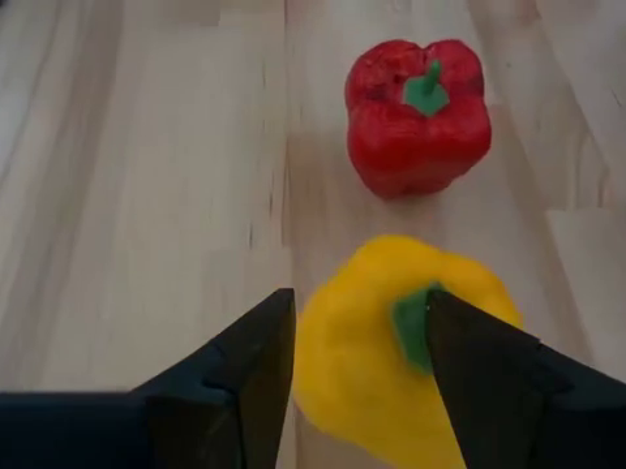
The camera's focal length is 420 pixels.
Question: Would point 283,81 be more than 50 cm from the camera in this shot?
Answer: no

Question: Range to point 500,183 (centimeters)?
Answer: The camera is 23.5 cm from point 500,183.

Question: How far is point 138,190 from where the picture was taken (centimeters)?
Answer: The depth is 23.7 cm.

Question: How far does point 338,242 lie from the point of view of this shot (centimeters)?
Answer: Estimated at 22.0 cm.

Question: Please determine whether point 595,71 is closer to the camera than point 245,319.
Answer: no

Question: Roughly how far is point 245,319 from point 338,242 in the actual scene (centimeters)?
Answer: About 13.8 cm apart.

